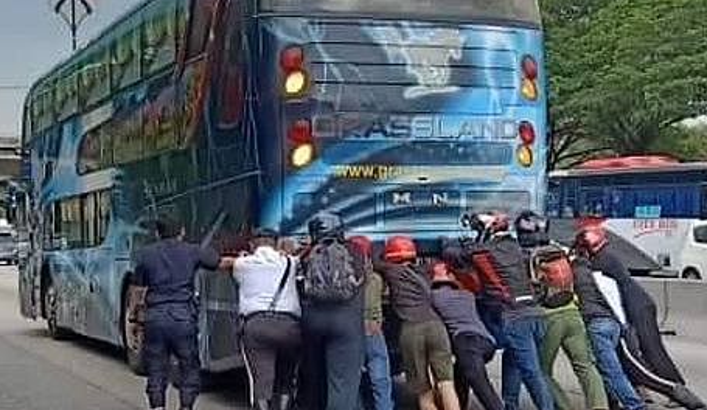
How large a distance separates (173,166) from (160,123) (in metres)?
0.56

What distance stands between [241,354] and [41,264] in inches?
401

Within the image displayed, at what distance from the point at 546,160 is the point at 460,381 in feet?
7.54

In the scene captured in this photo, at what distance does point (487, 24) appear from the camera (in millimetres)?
11918

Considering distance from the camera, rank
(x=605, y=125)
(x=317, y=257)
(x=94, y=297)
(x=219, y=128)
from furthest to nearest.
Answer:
(x=605, y=125)
(x=94, y=297)
(x=219, y=128)
(x=317, y=257)

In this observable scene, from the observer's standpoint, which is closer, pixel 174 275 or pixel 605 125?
pixel 174 275

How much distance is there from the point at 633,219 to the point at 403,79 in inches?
1128

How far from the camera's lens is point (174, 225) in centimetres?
1075

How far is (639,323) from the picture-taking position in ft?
37.6

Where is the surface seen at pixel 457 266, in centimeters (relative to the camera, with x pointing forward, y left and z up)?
(1089, -78, -46)

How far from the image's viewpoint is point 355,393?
9.90 m

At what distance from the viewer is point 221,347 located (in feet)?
39.3

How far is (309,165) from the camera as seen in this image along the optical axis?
11.2m

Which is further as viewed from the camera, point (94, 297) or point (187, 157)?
point (94, 297)

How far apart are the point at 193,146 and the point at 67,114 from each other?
5932mm

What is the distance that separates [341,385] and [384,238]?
178cm

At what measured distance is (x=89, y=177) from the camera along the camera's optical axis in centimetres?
1697

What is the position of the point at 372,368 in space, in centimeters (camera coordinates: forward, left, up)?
(1019, -13, -115)

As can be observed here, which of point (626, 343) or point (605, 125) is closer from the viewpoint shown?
point (626, 343)

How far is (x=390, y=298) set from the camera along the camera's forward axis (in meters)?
10.3

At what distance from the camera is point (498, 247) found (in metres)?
10.7

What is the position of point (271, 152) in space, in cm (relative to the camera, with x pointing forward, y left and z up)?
(1108, 63, 40)

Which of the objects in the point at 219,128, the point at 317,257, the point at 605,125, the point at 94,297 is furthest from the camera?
the point at 605,125
